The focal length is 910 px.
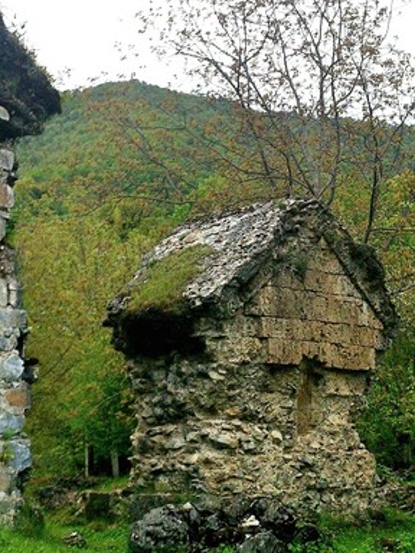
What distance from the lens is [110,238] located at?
29.5 metres

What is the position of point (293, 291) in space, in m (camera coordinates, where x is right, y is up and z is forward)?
(1.11, -0.20, 11.93)

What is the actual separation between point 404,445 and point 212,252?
38.7ft

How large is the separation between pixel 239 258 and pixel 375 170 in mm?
10885

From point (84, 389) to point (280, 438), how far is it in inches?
341

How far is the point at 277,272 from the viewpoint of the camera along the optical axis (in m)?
11.8

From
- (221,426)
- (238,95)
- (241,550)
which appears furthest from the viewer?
(238,95)

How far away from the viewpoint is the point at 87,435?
20081mm

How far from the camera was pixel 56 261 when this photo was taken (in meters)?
26.1

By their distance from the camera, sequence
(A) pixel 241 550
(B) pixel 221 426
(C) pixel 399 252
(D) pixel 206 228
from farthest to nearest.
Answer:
(C) pixel 399 252 → (D) pixel 206 228 → (B) pixel 221 426 → (A) pixel 241 550

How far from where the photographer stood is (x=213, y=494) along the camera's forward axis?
10.7 m

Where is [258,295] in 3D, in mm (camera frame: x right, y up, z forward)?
(638, -246, 11494)

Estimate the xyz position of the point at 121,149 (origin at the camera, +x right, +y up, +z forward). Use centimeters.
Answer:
(-239, 355, 2542)

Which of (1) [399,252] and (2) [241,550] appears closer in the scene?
(2) [241,550]

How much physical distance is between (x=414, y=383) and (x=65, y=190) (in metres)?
15.4

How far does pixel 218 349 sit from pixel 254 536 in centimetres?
285

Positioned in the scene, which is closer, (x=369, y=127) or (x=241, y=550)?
(x=241, y=550)

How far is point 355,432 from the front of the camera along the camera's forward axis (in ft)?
42.3

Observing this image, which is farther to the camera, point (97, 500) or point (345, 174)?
point (345, 174)

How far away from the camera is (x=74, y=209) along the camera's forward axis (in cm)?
2799

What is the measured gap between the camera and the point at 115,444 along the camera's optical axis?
20.3 metres

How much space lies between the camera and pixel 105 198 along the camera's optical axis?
2458cm

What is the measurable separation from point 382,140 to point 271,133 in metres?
2.94
